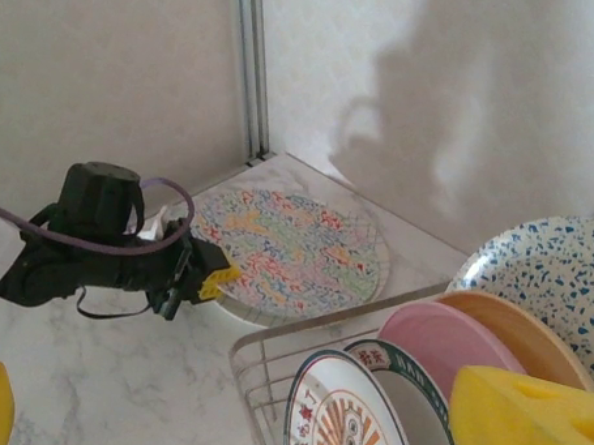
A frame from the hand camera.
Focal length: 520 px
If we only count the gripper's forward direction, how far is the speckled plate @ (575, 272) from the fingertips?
0.26 m

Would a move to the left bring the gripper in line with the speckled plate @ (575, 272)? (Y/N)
N

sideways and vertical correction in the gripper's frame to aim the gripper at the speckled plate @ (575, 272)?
right 0.26 m and down 0.15 m

